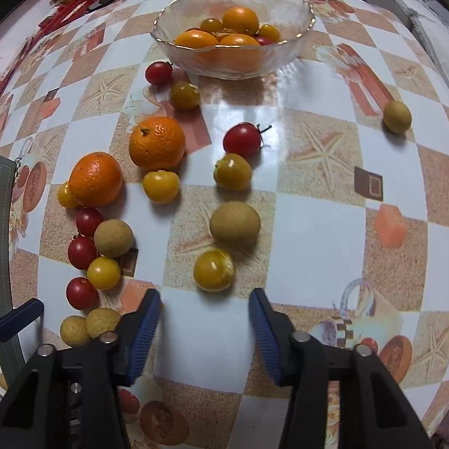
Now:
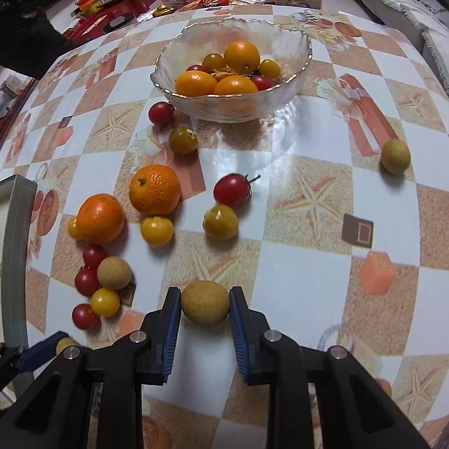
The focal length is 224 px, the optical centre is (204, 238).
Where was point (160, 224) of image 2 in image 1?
[166, 176]
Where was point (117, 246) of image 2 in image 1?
[115, 208]
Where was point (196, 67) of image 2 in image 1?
[194, 29]
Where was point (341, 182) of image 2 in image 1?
[348, 137]
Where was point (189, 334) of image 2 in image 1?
[203, 299]
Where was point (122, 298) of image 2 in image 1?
[122, 268]
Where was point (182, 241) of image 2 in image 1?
[189, 196]
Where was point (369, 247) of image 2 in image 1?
[381, 200]
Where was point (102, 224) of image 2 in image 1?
[99, 181]
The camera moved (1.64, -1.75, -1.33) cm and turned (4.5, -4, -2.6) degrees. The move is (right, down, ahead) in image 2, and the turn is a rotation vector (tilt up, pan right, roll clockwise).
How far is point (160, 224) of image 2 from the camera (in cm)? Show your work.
Match in image 1: (166, 176)
Lens distortion: small
Corrected for the turn = (166, 176) rotated by (-4.5, 4, 2.6) degrees = (185, 194)
Parallax in y = 194 - 224 = -30 px
Pixels from centre = 194 - 238 = -44 px
Depth = (focal length × move down - pixels from centre × move ahead) / parallax = (224 × (-1.75) - (-44) × (-1.33)) / (-30) = (-392 - 58.52) / (-30) = -450.52 / (-30) = 15.0 cm
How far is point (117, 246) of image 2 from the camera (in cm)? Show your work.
Match in image 1: (115, 208)
Lens distortion: too large to triangulate
Estimated depth ≈ 16.8 cm
